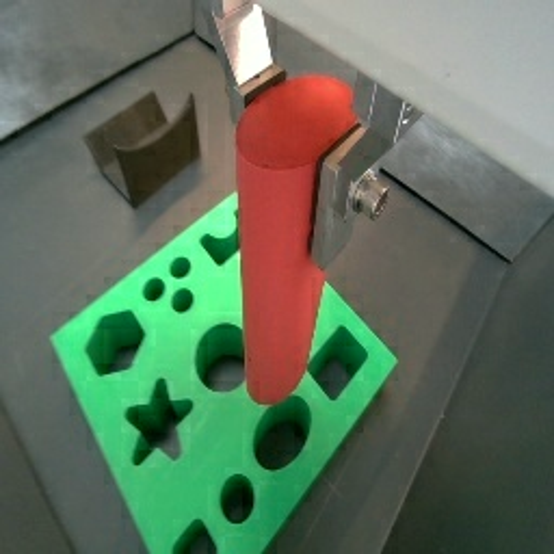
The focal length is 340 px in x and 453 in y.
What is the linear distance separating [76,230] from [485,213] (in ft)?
1.756

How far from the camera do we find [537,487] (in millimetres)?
202

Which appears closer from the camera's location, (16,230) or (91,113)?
(16,230)

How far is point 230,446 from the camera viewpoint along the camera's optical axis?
27.4 centimetres

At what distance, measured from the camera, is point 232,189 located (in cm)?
48.0

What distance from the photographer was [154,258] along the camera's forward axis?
1.171ft

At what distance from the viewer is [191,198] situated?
47.0cm

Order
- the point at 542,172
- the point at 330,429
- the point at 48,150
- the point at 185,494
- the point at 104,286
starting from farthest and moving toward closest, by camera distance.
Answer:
the point at 48,150
the point at 104,286
the point at 330,429
the point at 185,494
the point at 542,172

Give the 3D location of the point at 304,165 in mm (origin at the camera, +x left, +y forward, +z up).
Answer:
(-12, 123, 31)

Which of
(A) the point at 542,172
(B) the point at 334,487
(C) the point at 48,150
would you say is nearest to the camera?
(A) the point at 542,172

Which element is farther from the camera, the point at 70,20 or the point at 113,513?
the point at 70,20

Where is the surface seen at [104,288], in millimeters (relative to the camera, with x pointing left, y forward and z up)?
(196, 398, -8)

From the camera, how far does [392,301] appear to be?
0.402 m

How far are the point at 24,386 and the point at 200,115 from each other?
0.378 m

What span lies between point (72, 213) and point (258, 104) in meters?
0.406

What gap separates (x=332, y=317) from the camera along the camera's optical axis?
0.332 m

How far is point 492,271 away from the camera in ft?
1.401

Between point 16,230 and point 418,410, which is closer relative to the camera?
point 418,410

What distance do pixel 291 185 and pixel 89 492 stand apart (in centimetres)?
29.5

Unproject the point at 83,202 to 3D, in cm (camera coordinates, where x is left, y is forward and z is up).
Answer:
(25.6, 46.0, 7.9)

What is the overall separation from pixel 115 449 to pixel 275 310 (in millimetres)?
185

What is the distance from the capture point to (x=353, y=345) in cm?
33.0

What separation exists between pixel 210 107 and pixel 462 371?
46.9cm
